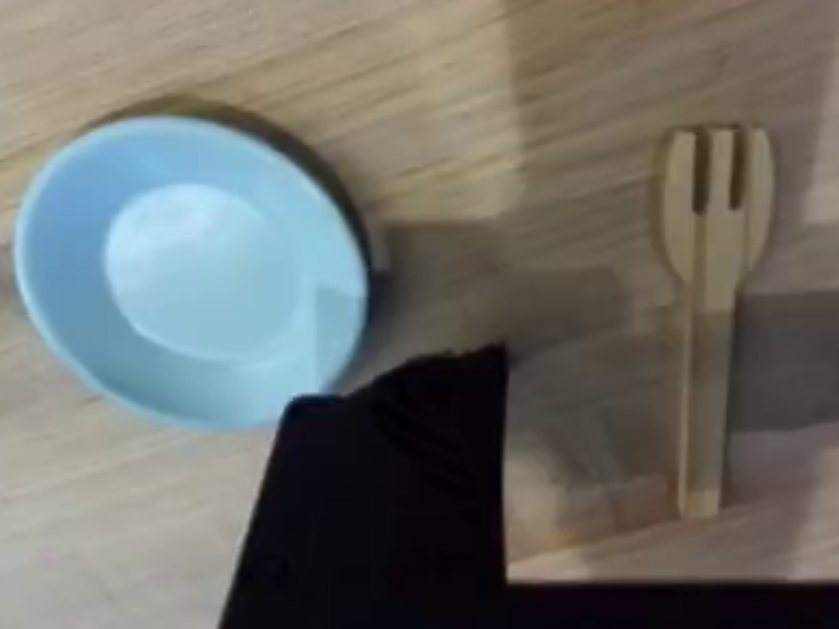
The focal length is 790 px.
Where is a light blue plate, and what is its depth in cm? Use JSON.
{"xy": [189, 263], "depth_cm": 18.5}
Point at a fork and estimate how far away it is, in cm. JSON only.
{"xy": [703, 298], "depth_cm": 19.8}
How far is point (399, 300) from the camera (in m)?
0.198
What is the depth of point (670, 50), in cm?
17.2
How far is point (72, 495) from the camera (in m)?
0.223
